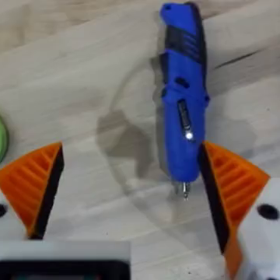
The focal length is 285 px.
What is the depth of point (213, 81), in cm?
35.1
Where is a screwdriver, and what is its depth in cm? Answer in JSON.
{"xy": [184, 92], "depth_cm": 31.5}
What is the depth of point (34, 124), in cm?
37.4
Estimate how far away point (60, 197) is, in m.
0.382
